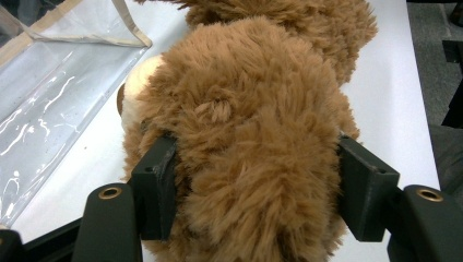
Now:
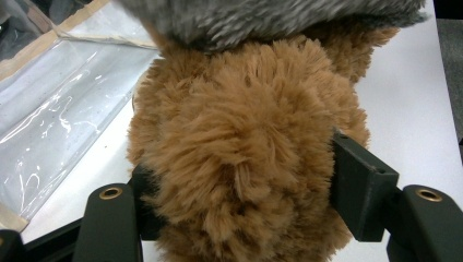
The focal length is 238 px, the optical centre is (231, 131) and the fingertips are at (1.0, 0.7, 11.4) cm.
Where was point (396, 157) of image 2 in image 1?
[381, 148]
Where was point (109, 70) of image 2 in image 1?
[86, 70]
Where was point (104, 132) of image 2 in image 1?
[83, 133]
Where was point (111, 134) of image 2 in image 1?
[91, 134]
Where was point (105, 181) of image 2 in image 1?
[87, 183]
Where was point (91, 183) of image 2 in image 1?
[72, 186]
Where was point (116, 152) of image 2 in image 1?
[97, 152]
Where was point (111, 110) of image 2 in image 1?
[90, 111]
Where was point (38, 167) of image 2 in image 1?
[16, 172]
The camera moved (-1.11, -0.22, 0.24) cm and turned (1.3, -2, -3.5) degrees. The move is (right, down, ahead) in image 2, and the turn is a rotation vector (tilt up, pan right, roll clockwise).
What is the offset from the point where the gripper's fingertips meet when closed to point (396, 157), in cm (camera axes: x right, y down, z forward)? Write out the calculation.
In image 1: (381, 148)
Lens distortion: small
With the camera's turn undone = (381, 148) rotated by (-1.3, 2, 3.5) degrees = (392, 164)
Shift in y = 164 - 157 = 7 px, too small to triangulate
Depth ≈ 18.7 cm
Right of the camera = (x - centre x) · depth / focal length = (396 - 231) · 18.7 / 238 = 13.0 cm
Down from the camera = (y - centre y) · depth / focal length = (157 - 131) · 18.7 / 238 = 2.0 cm
From the fingertips = (right, down, depth) - fingertips = (13.0, 2.0, 18.7) - (1.0, 0.7, 11.4) = (12.0, 1.3, 7.3) cm
If I closed now, would that point be between the fingertips? no
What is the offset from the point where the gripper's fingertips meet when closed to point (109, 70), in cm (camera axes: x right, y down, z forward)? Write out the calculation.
In image 1: (86, 70)
Lens distortion: small
With the camera's turn undone = (86, 70) rotated by (-1.3, 2, 3.5) degrees = (102, 69)
Shift in x = 102 - 109 = -7 px, too small to triangulate
Depth ≈ 29.9 cm
Right of the camera ≈ -15.5 cm
Down from the camera ≈ -7.7 cm
From the fingertips = (right, down, depth) - fingertips = (-15.5, -7.7, 29.9) - (1.0, 0.7, 11.4) = (-16.5, -8.4, 18.5) cm
If I closed now, would that point be between the fingertips? no
